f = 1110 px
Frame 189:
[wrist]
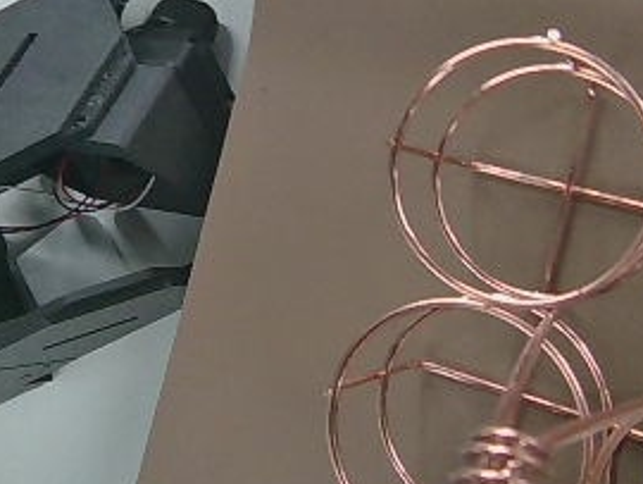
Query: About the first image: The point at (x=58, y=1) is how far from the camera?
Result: About 56.0 cm.
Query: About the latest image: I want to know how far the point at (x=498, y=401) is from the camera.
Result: About 48.4 cm.
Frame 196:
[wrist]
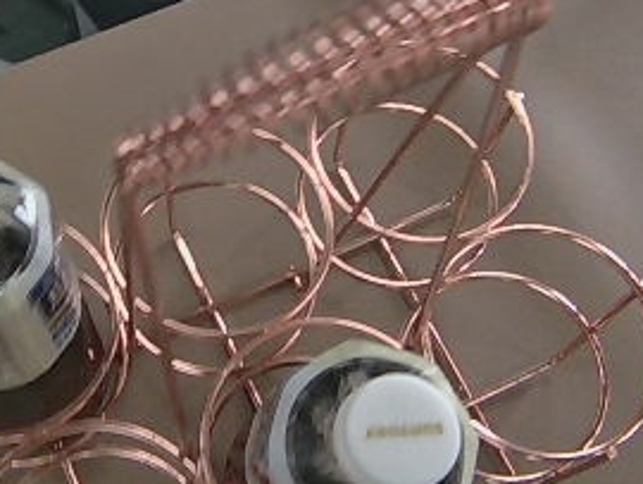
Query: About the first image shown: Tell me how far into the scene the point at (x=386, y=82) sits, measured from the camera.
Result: About 50.1 cm.
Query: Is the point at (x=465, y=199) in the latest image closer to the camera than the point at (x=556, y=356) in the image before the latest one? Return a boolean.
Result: False
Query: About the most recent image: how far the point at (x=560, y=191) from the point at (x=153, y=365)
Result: About 21.4 cm.
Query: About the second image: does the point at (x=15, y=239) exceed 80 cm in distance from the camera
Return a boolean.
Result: False
